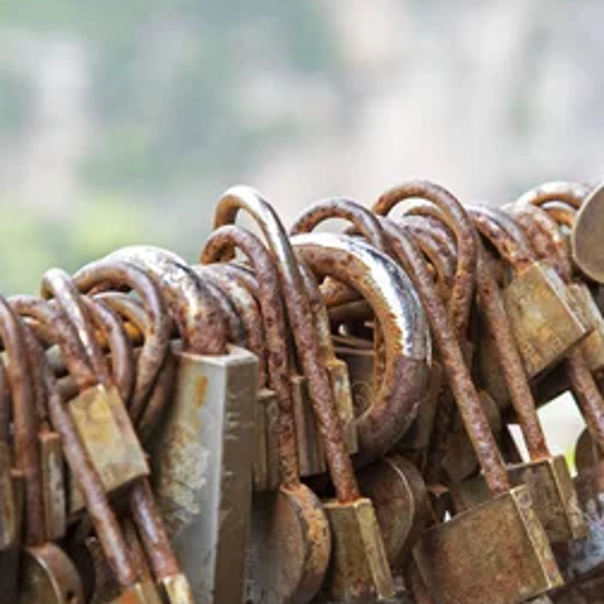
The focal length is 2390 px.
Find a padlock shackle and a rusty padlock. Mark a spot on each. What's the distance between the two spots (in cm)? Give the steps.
Padlock shackle: at (300, 327), depth ≈ 53.8 cm
Rusty padlock: at (348, 499), depth ≈ 53.9 cm
Gap across the image ≈ 4.0 cm
Depth gap = 53.9 − 53.8 = 0.1 cm
Total distance = √(gap across the image² + depth gap²) = √(4.0² + 0.1²) = 4.0 cm
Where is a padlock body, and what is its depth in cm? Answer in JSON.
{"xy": [209, 480], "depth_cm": 50.5}
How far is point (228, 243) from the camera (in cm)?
56.0
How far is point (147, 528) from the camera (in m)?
0.504
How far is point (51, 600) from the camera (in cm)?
49.3
